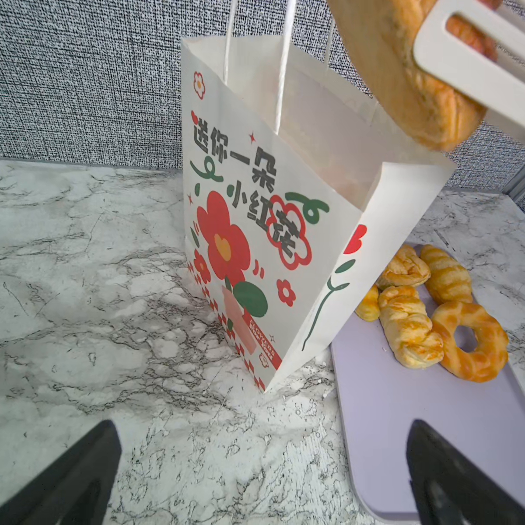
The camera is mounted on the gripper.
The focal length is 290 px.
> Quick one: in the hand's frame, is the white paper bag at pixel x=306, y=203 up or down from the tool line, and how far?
Up by 4.3 cm.
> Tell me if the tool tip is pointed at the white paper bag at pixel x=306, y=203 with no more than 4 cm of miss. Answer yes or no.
No.
